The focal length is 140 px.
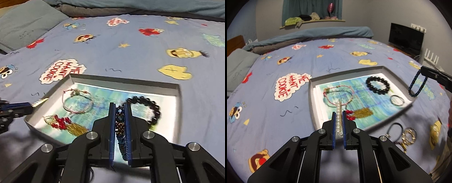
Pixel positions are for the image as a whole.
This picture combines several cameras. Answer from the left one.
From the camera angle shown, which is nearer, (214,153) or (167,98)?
(214,153)

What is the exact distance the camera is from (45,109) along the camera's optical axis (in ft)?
1.07

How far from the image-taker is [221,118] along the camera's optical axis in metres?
0.23

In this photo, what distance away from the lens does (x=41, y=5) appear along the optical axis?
3.271ft

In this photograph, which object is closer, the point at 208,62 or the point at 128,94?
the point at 128,94

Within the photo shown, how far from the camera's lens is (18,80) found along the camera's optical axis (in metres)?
0.45

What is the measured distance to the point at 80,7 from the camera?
1.08 metres

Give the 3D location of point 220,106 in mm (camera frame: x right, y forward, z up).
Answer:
(234, 250, -42)

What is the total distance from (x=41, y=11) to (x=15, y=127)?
3.486 feet

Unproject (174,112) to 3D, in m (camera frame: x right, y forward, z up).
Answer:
(0.123, 0.271, -0.046)

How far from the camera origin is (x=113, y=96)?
1.122 feet

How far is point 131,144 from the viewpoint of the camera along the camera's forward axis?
75 mm

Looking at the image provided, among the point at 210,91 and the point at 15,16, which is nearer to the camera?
the point at 210,91

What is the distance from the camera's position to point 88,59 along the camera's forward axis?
0.51 meters

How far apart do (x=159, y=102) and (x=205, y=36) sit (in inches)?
19.97

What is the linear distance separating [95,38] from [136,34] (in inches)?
7.95

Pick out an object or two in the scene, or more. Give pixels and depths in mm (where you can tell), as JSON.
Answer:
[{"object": "cartoon-print bedsheet", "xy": [214, 64], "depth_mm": 377}, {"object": "grey tray", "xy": [127, 81], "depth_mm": 333}, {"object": "pink cord bracelet", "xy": [77, 104]}, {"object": "black bead bracelet", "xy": [151, 105]}, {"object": "dark blue beaded bracelet", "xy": [121, 131]}]

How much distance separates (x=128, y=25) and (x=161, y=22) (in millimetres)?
215
